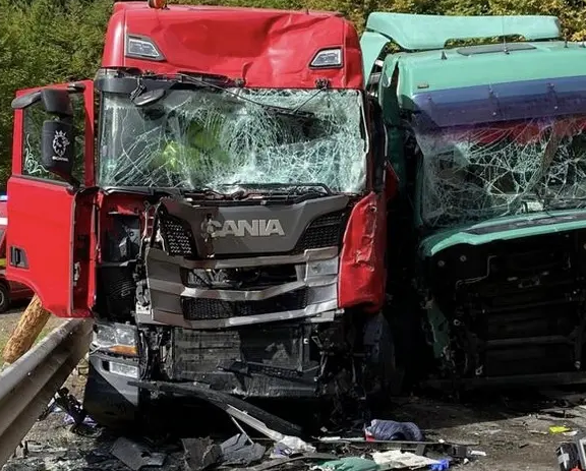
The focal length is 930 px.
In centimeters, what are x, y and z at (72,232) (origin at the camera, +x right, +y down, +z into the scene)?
(-148, -2, 621)

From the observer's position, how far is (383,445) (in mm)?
6314

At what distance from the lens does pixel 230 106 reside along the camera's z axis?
6.62 m

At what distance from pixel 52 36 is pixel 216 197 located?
115 feet

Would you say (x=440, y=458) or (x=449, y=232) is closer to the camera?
(x=440, y=458)

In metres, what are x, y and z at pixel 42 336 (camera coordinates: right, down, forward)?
(-3.09, 1.24, 11.34)

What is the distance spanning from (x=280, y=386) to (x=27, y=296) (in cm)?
1236

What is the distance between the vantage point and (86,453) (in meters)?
6.30

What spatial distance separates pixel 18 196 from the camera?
7164 mm

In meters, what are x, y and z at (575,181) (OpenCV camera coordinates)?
(2.36, -0.45, 7.78)

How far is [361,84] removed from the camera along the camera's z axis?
687 centimetres

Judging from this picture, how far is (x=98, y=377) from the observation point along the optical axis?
6.39m

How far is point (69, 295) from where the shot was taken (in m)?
6.27

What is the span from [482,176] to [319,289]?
2163 mm

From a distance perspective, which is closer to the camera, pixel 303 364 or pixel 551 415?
pixel 303 364

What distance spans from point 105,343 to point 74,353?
1.52 meters

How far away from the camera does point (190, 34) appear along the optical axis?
6.84 metres

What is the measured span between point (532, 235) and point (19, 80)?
96.7 feet

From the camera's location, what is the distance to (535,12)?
16.3 m

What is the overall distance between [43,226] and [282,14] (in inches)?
94.0

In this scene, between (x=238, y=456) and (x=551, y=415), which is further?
(x=551, y=415)
